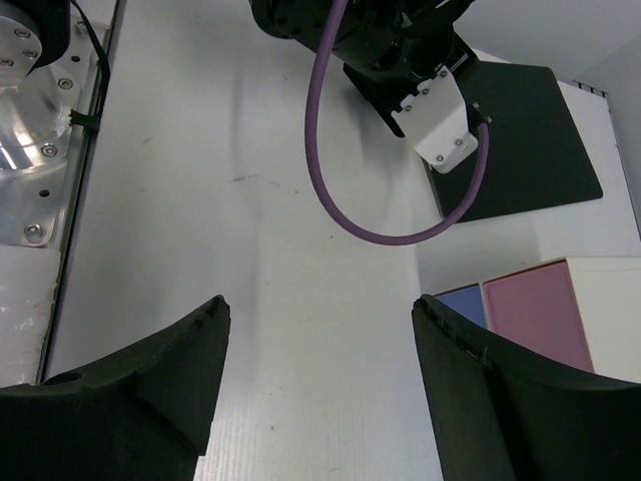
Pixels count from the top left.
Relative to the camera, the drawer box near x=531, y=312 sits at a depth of 27.5cm.
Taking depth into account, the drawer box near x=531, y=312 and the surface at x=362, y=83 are 25.3cm apart.
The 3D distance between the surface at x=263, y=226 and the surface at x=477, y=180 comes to 18.8cm.
